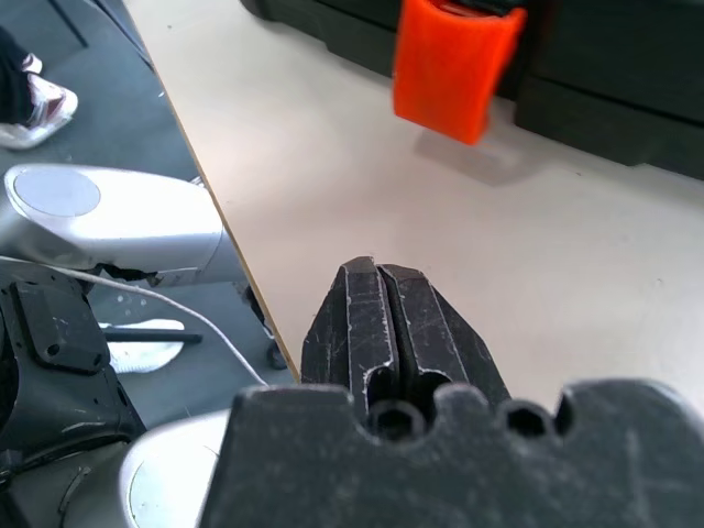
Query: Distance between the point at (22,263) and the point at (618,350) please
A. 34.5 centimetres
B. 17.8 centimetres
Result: A.
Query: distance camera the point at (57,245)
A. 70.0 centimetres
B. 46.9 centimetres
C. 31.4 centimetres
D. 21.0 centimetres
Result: C.
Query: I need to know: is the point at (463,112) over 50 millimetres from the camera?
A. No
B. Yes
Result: B.
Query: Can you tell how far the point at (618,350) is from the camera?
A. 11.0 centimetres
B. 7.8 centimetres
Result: A.
